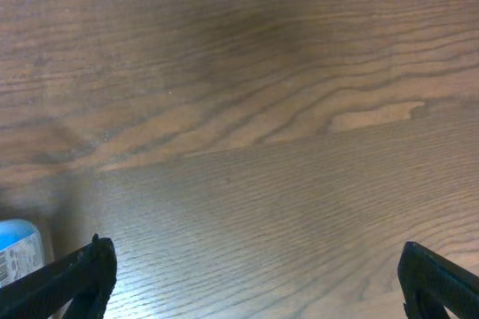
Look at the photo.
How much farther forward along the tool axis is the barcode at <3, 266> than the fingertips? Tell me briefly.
2.9 inches more.

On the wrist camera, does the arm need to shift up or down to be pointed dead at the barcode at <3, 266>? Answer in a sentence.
It has to go down to point at the barcode at <3, 266>.

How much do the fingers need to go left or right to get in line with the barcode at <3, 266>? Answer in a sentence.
It comes to 6.8 inches to the left.

